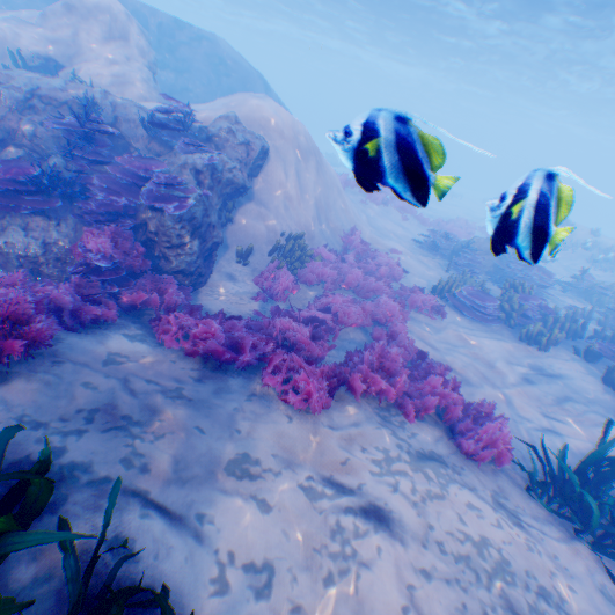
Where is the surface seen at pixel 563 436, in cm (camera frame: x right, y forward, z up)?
(496, 756, -248)

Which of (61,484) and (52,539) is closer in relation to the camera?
(52,539)

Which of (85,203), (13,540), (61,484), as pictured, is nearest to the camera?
(13,540)

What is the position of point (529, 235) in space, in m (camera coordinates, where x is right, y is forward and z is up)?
(1.35, 2.30, 0.44)

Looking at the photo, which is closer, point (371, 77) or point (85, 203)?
point (85, 203)

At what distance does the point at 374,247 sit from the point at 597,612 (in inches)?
465

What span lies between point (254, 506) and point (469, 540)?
246cm

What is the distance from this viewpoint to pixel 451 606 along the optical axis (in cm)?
358

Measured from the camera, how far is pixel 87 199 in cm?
705

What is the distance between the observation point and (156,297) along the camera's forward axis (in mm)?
6440

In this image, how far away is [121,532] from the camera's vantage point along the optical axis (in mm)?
2840

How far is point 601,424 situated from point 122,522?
9180 mm

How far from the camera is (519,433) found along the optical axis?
720 cm

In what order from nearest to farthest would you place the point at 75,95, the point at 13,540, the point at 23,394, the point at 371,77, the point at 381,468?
the point at 13,540 < the point at 23,394 < the point at 381,468 < the point at 75,95 < the point at 371,77

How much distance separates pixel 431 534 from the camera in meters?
4.13

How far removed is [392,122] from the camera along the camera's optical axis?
6.56 ft

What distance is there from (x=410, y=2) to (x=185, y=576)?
110 feet

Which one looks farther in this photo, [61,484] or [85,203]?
[85,203]

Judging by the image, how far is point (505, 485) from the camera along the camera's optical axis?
561cm

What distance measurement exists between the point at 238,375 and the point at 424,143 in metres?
4.11

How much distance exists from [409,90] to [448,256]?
65.1 meters

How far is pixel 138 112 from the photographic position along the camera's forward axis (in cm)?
911

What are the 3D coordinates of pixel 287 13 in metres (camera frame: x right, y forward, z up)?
(-2.13, 37.60, 31.02)
